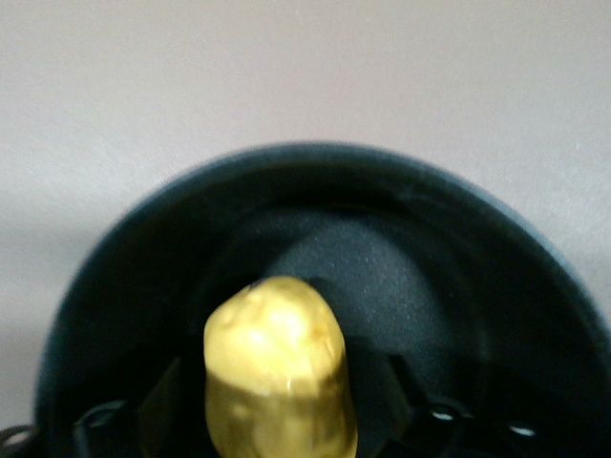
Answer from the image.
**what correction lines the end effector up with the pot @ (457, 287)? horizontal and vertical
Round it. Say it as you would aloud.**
Right eight centimetres, then up three centimetres.

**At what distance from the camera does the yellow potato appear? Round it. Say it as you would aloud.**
Thirteen centimetres.

